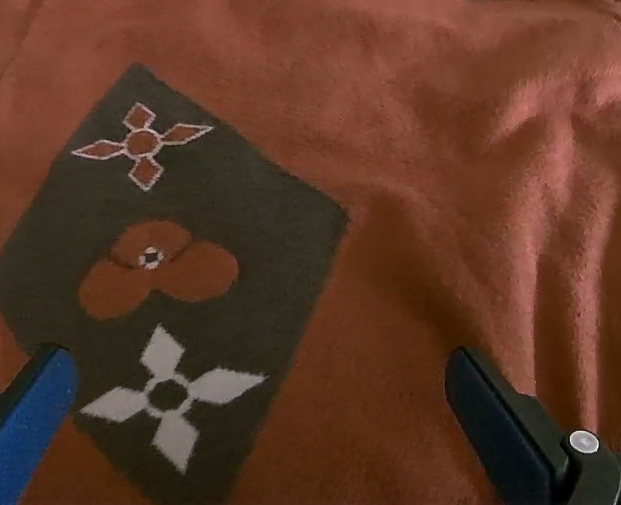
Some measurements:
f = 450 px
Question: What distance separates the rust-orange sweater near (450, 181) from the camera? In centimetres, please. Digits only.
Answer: 22.1

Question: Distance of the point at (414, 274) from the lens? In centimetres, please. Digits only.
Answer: 19.5

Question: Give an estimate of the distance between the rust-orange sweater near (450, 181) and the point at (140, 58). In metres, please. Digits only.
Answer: 0.202

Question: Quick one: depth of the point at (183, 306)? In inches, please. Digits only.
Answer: 7.2

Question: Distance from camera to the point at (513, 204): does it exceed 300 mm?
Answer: no

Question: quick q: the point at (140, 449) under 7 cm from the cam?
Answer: no

